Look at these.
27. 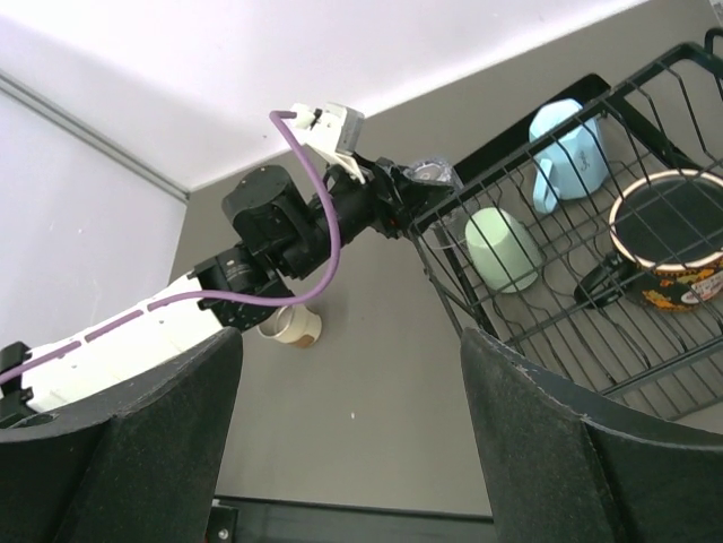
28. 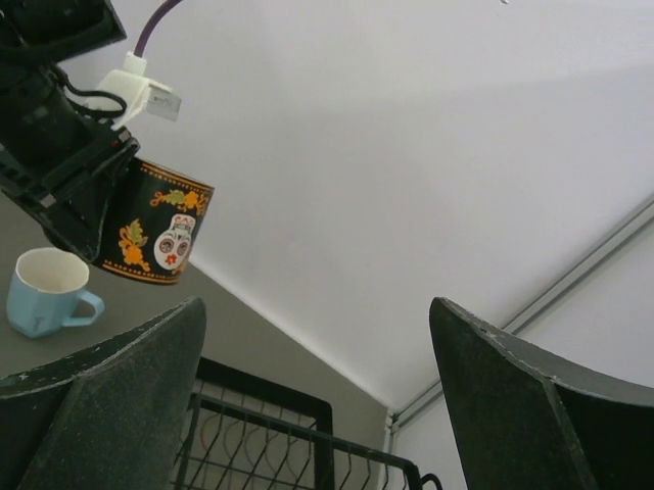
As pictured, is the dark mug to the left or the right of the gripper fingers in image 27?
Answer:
right
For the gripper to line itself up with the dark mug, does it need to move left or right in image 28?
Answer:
left
